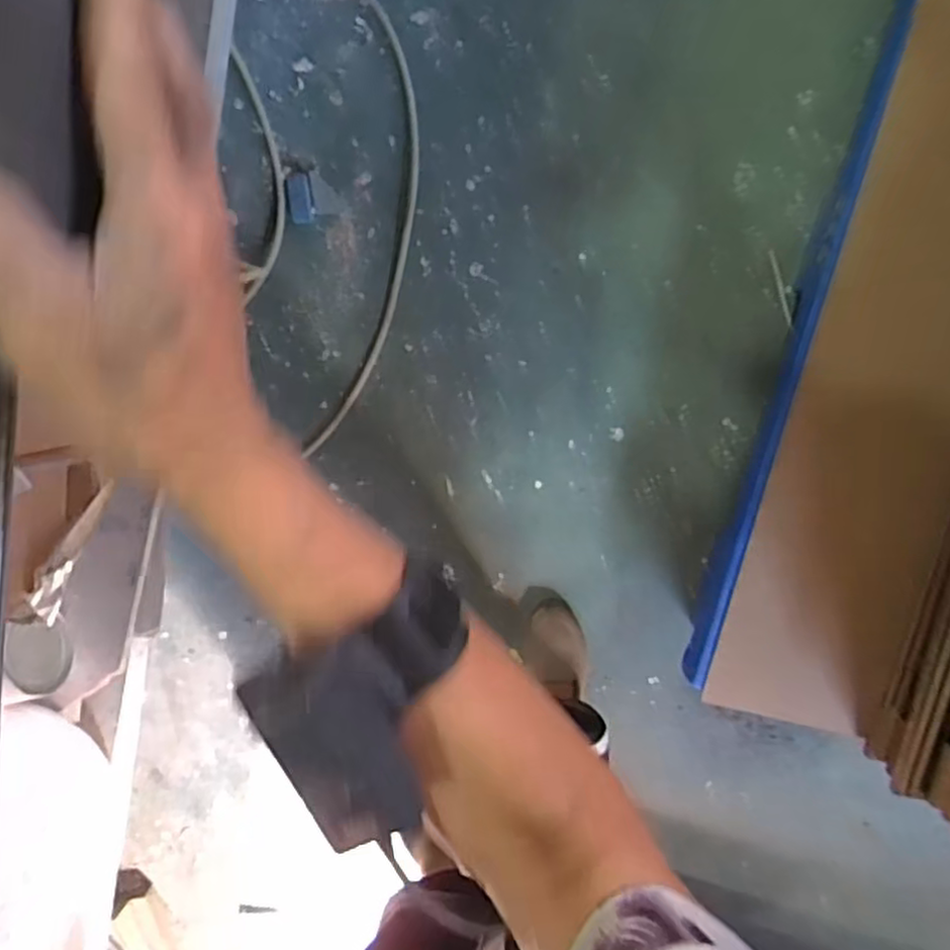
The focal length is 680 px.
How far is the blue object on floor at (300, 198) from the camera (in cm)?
91.2
